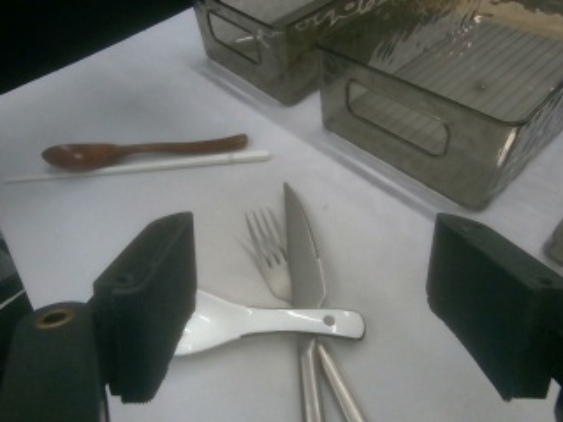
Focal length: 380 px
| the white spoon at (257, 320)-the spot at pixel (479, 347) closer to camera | the spot at pixel (479, 347) |
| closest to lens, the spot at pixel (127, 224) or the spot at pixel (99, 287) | the spot at pixel (99, 287) |
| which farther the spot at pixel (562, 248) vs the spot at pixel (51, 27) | the spot at pixel (51, 27) |
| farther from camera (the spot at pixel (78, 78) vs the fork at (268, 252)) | the spot at pixel (78, 78) |
